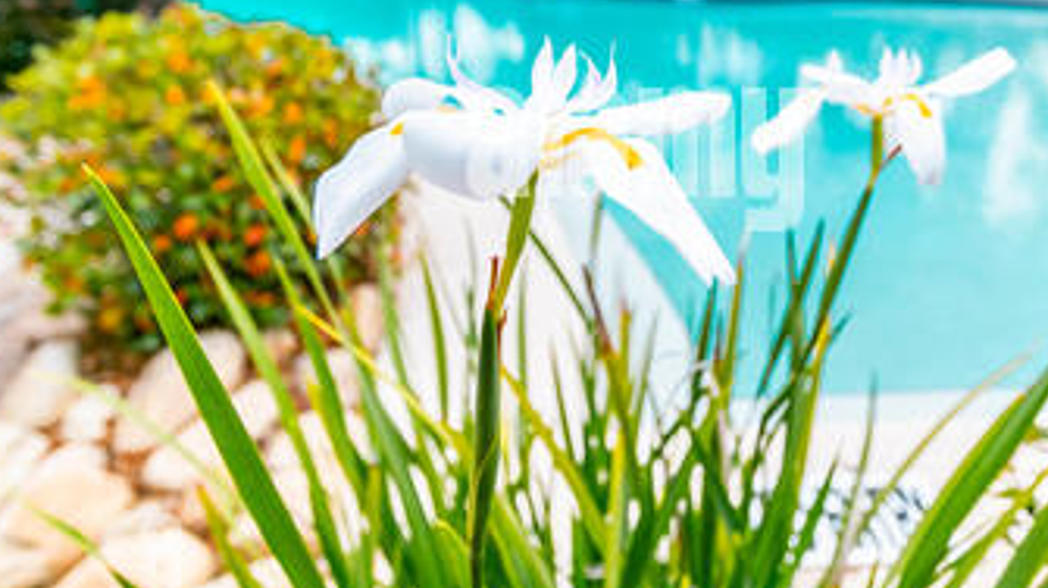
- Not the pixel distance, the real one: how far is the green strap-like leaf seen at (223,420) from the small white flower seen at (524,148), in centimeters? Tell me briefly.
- The distance is about 13.6cm.
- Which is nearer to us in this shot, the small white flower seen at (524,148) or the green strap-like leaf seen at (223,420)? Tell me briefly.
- The small white flower, I think.
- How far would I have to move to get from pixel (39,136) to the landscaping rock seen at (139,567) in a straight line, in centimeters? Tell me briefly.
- Looks like 41.3cm.
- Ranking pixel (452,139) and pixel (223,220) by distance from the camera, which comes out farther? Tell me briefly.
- Pixel (223,220) is further.
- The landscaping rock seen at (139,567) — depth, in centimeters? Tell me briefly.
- 57.7cm or so.
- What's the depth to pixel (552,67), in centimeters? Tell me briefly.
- The camera is 20.4cm from pixel (552,67).
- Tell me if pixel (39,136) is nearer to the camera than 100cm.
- Yep.
